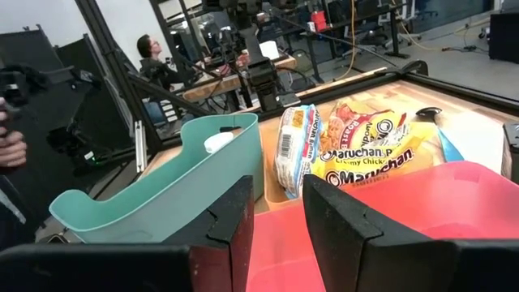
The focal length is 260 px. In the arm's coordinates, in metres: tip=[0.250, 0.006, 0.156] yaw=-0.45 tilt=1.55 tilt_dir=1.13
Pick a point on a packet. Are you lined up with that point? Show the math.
Packet: at (392, 156)
Going straight down, the gripper lands: below the picture
Offset right in the picture ≈ 0.098 m
Offset up in the picture ≈ 0.146 m
Picture right, in the arm's axes = (cos(yaw), sin(yaw)) = (cos(-0.45), sin(-0.45)) = (0.900, -0.435)
Picture up, in the arm's axes = (-sin(yaw), cos(yaw)) = (0.435, 0.900)
Move = offset right × picture right + offset up × picture up = 0.098 × (0.900, -0.435) + 0.146 × (0.435, 0.900) = (0.152, 0.089) m
Target = tip + move = (0.250, 0.006) + (0.152, 0.089) = (0.402, 0.095) m
Length of the move = √(0.152² + 0.089²) = 0.176 m
Lined up (within 0.02 m)? 0.176 ≥ 0.02, so no
